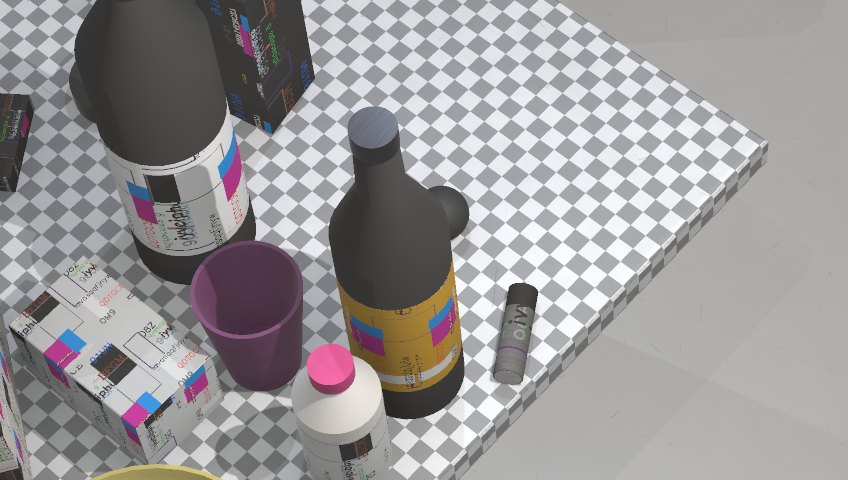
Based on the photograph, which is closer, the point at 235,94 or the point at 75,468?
the point at 75,468

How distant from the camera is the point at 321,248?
5.768 ft

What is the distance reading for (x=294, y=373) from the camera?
170.1cm

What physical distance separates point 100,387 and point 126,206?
134 millimetres

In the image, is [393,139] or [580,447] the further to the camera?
[580,447]

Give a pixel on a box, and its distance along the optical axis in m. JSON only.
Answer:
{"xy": [117, 362], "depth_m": 1.646}

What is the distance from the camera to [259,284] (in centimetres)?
168.6

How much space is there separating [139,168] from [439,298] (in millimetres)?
222

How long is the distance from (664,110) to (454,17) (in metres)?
0.179

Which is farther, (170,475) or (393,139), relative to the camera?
(170,475)

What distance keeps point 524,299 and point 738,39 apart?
124.6 centimetres

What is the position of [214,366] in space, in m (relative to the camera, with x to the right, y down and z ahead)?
(-0.141, 0.085, 1.657)

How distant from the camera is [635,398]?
104.01 inches

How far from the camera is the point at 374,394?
158.5 centimetres

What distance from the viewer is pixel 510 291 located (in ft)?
5.606

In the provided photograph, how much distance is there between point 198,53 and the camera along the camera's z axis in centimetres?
156.0

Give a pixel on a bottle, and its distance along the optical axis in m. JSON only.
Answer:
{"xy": [396, 274], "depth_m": 1.520}

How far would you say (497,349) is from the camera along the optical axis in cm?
169.1

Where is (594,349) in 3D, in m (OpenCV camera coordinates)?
(0.186, 0.119, 2.677)
